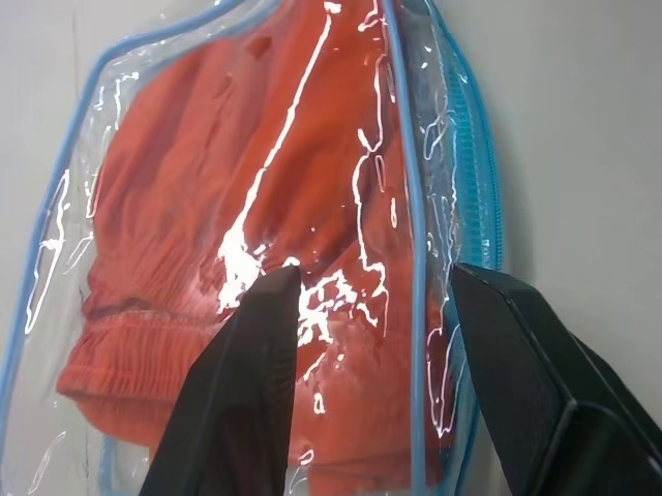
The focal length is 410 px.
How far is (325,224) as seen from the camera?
13.6 cm

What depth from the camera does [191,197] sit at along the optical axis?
0.567ft

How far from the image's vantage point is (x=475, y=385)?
8.7cm

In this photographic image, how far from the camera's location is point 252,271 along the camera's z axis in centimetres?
14.5

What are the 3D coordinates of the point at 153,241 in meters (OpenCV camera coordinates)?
(-0.076, -0.004, 0.174)

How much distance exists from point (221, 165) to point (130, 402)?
0.10 meters

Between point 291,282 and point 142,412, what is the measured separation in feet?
0.34

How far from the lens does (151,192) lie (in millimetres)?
183

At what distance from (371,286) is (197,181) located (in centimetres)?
9.6

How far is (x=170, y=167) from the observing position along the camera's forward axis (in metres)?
0.18

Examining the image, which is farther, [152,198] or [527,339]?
[152,198]

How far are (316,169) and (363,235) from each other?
29mm

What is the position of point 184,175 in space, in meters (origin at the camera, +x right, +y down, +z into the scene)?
(-0.064, -0.033, 0.179)

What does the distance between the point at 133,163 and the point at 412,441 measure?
16.8 cm

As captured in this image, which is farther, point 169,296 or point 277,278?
point 169,296

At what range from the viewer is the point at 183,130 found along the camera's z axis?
187 mm

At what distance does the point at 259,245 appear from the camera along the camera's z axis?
5.76 inches

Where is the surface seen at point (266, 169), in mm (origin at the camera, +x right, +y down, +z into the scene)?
(-24, -29, 148)

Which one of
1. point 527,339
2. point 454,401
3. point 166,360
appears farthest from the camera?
point 166,360

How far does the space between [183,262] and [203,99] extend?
3.12 inches

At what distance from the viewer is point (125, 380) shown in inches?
5.99

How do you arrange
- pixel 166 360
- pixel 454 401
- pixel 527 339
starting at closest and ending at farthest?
pixel 527 339
pixel 454 401
pixel 166 360
